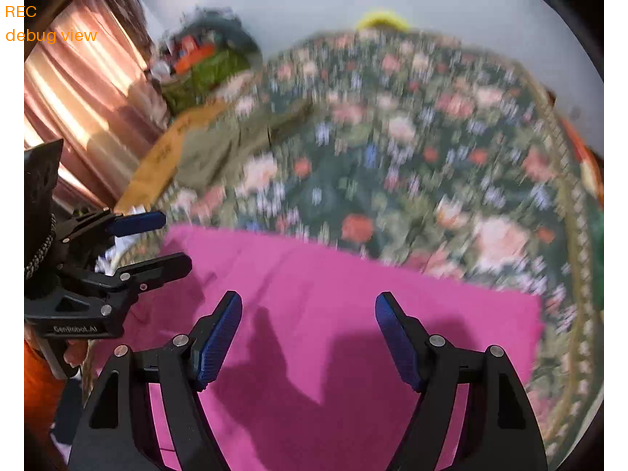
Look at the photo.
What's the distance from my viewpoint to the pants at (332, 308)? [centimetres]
That's 13.7 centimeters.
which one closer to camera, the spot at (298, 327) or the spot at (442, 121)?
The spot at (298, 327), it seems.
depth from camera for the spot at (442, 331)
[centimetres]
I'd say 10.9 centimeters.
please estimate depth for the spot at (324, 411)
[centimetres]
Approximately 10.1 centimeters.
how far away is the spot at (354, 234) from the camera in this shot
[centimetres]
About 18.7 centimeters from the camera.
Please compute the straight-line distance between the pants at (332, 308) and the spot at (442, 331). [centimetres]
Approximately 7.1 centimeters.
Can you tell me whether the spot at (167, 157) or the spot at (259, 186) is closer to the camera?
The nearer one is the spot at (259, 186).
